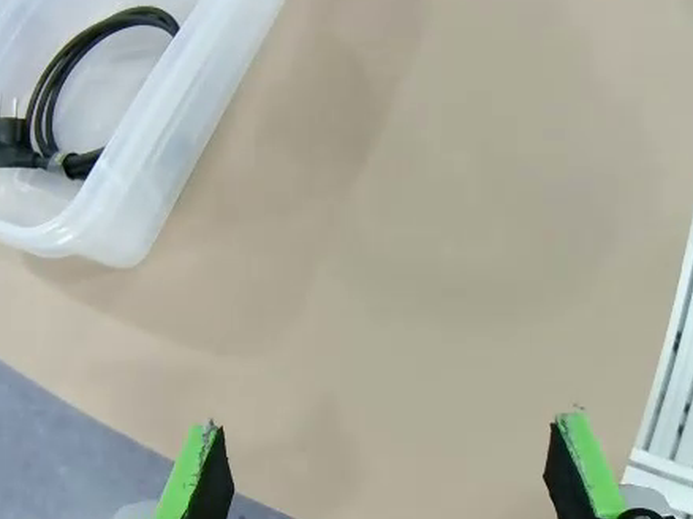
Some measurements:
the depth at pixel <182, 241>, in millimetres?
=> Approximately 383 mm.
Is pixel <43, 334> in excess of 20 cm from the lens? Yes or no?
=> Yes
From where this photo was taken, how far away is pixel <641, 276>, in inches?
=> 13.8 in or so.
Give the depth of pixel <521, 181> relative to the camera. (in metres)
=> Around 0.377 m.
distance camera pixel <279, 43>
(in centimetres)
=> That's 42.7 cm.
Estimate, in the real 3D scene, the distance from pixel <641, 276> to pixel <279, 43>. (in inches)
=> The distance is about 12.5 in.
